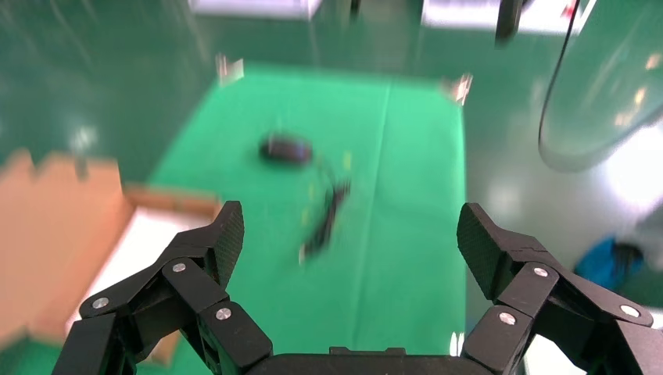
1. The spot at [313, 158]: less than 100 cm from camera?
yes
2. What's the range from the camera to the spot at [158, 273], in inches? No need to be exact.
approximately 4 in
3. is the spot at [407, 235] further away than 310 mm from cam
yes
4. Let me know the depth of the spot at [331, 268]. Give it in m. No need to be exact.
approximately 0.52 m
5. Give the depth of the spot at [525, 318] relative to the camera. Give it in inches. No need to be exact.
approximately 3 in
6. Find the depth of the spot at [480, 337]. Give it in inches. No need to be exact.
approximately 3 in
